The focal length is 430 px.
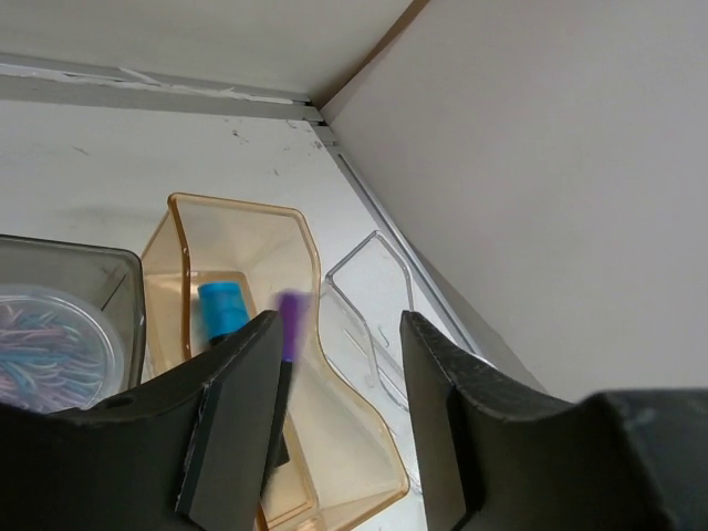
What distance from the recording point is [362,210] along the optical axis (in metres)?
0.425

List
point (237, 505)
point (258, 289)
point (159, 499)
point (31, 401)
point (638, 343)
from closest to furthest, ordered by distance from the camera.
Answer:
point (159, 499)
point (237, 505)
point (31, 401)
point (258, 289)
point (638, 343)

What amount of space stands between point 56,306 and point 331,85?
43.6 centimetres

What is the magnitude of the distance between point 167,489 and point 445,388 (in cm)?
4.9

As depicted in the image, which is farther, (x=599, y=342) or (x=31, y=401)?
(x=599, y=342)

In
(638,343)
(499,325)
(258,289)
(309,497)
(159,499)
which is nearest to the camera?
(159,499)

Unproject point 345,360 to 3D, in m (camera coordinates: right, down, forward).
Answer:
(-0.008, 0.062, 0.306)

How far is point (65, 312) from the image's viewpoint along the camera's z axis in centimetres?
14.5

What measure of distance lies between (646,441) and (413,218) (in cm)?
47.1

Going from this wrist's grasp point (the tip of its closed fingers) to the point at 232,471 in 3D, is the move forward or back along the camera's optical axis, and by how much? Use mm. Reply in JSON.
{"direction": "back", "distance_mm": 59}

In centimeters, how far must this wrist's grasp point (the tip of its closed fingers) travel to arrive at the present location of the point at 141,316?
7.6

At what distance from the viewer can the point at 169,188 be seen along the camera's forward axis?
0.279m

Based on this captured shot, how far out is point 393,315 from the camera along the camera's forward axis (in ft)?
1.212

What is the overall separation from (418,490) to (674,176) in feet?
1.113

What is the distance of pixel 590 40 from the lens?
0.381 meters

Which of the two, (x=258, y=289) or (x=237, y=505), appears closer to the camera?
(x=237, y=505)

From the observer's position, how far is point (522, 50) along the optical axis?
0.408 meters

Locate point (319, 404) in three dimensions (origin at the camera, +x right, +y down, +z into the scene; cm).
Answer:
(-2.4, 8.3, 27.1)

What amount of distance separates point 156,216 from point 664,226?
1.364 ft

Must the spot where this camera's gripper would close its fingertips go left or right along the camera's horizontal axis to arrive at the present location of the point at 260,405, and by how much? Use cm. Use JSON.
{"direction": "left", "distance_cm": 2.0}

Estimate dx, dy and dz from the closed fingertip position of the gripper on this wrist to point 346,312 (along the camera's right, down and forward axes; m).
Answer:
(-0.002, 0.015, 0.183)

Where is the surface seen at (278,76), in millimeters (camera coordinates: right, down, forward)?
(-80, -198, 438)

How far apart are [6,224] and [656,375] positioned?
0.516 m

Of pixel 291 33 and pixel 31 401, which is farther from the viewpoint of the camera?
pixel 291 33

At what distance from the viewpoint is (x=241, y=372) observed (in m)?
0.097

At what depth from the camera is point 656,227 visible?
387 mm

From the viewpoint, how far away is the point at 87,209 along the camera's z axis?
23.4cm
